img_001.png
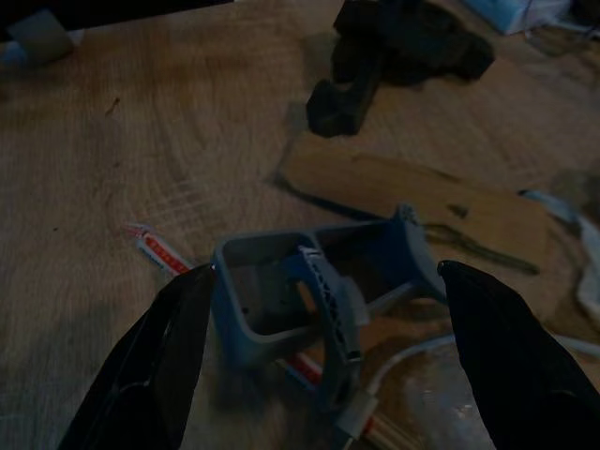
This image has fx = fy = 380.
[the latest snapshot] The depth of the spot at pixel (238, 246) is 6.1 inches.
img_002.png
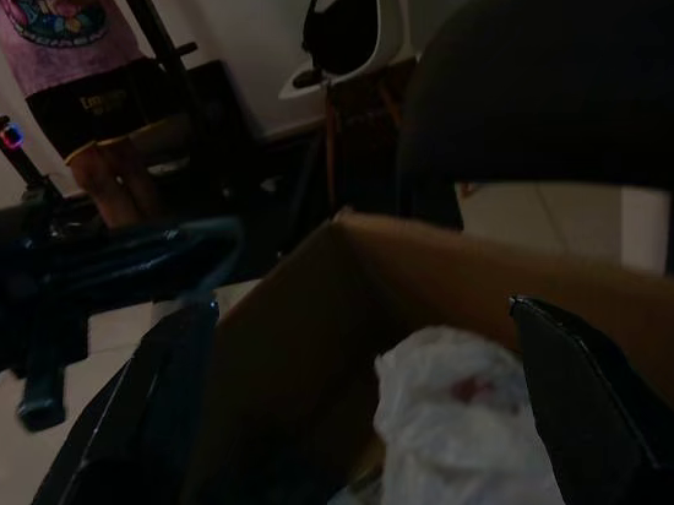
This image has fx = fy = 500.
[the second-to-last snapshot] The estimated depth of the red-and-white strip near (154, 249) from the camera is 7.7 inches.
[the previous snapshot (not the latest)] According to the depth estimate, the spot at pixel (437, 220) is 7.8 inches from the camera.
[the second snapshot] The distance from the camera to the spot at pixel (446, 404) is 13.7 inches.
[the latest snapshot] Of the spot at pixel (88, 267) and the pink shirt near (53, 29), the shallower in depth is the spot at pixel (88, 267).
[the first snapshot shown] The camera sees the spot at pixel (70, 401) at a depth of 6.2 inches.
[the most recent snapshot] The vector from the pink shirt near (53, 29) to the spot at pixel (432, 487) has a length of 54.2 inches.
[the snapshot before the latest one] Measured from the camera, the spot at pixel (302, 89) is 10.3 inches away.
